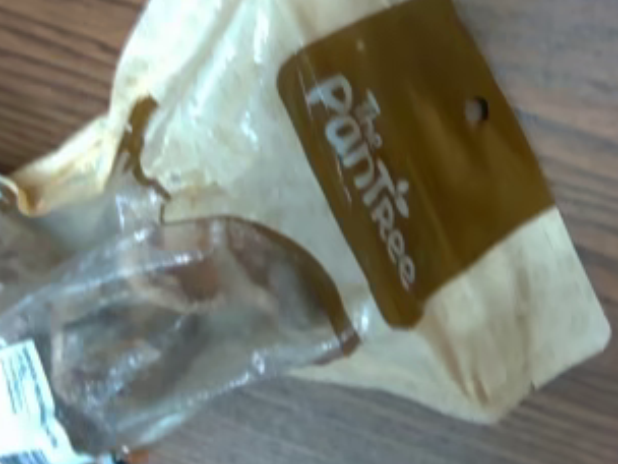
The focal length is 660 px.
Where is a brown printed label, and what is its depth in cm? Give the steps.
Position in the image: (417, 151)
Edge pixels: (356, 25), (471, 260)
Size in the image = √((471 - 356)² + (260 - 25)²) = 262 px
Actual size ≈ 6.5 cm
Depth = focal length · actual size / size in the image = 660 · 6.5 / 262 = 16.4 cm
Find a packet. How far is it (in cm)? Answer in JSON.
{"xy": [291, 222], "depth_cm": 16.1}
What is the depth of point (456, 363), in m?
0.172
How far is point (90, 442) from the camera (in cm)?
18.9
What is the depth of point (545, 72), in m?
0.179
